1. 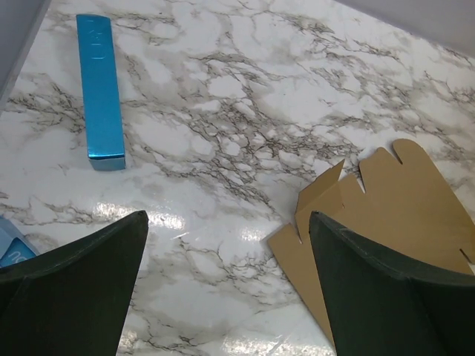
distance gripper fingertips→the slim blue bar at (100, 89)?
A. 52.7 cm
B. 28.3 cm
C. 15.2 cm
B. 28.3 cm
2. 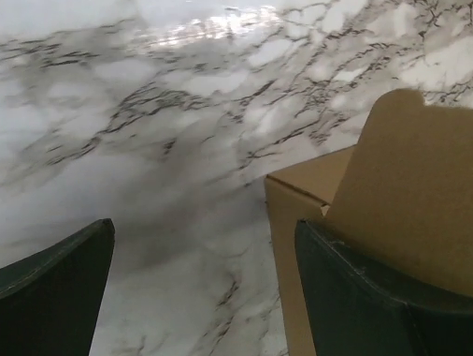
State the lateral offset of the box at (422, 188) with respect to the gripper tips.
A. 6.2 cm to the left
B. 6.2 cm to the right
B. 6.2 cm to the right
